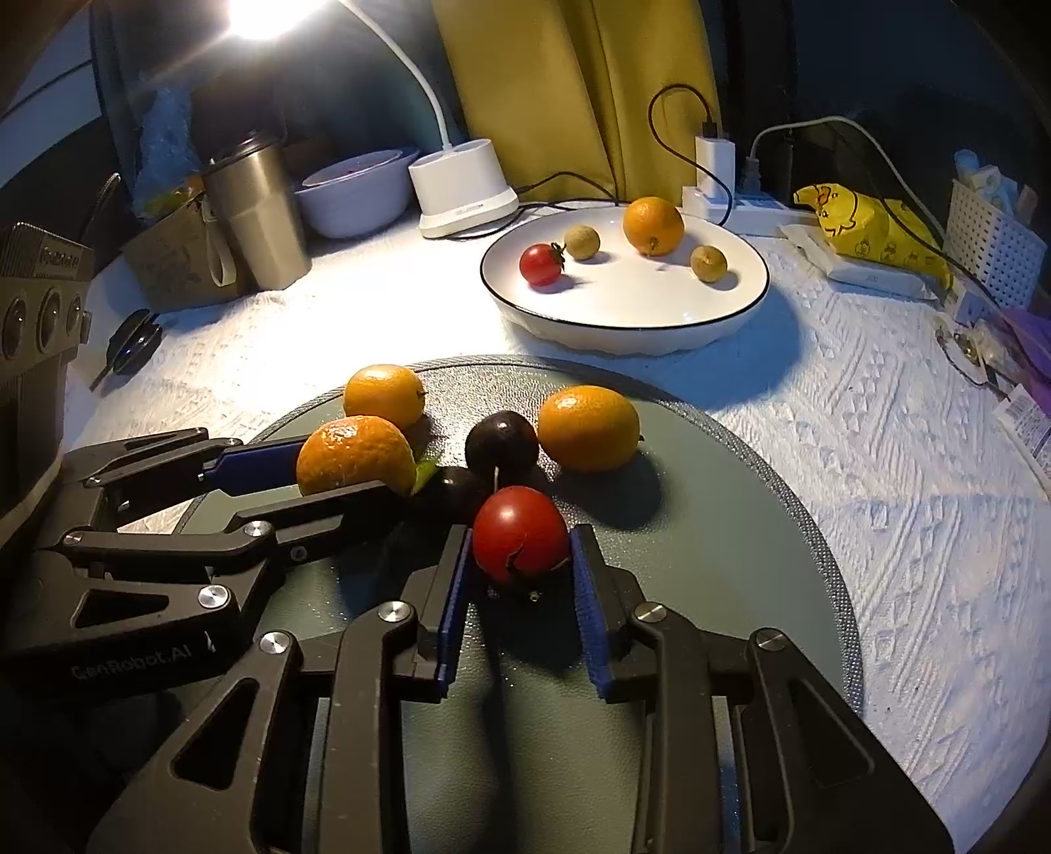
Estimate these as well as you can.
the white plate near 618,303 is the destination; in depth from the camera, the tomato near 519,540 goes farther
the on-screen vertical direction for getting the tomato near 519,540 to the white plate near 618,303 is up
